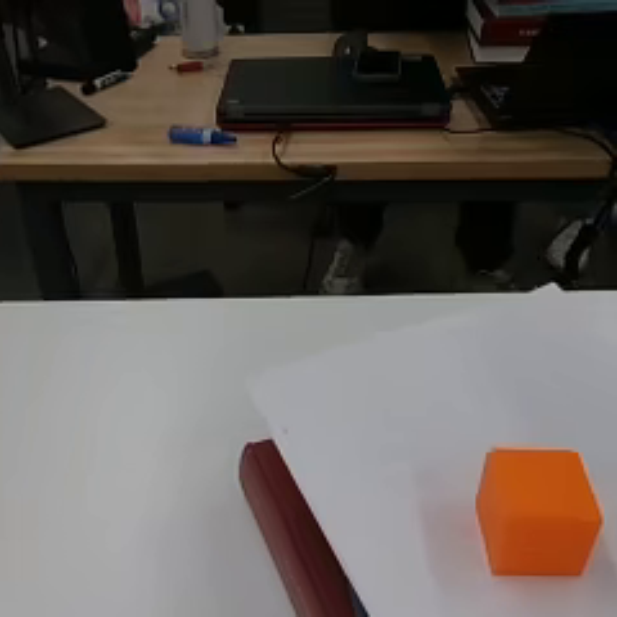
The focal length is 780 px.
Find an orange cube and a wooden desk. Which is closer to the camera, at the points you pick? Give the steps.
Orange cube: at (538, 510), depth ≈ 33.8 cm
Wooden desk: at (312, 137), depth ≈ 124.3 cm
Comparison: 33.8 < 124.3
Closer to the camera: orange cube
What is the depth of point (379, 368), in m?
0.464
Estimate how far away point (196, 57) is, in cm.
156.6
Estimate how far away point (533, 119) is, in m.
1.213
